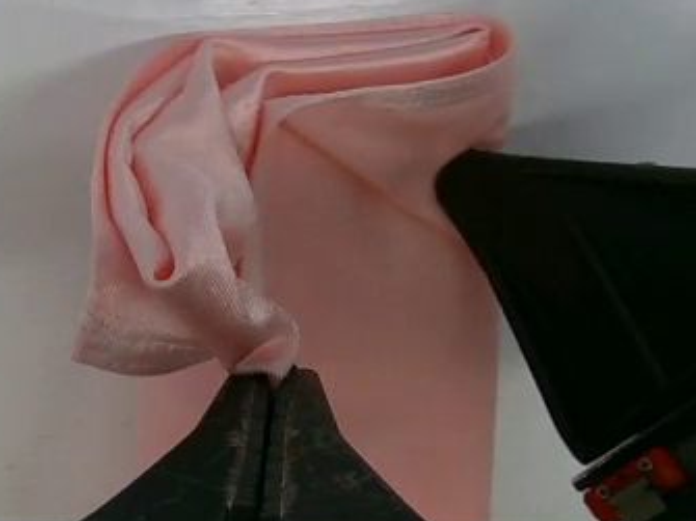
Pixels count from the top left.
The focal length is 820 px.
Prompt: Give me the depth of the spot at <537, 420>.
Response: Approx. 0.259 m.

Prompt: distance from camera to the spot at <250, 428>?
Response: Approx. 0.106 m.

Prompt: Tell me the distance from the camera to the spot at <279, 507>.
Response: Approx. 0.081 m.

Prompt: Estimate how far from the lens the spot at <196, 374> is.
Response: Approx. 0.205 m.

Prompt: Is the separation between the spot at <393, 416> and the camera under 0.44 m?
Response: Yep.

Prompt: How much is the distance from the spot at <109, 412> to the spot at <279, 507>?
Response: Approx. 0.132 m.

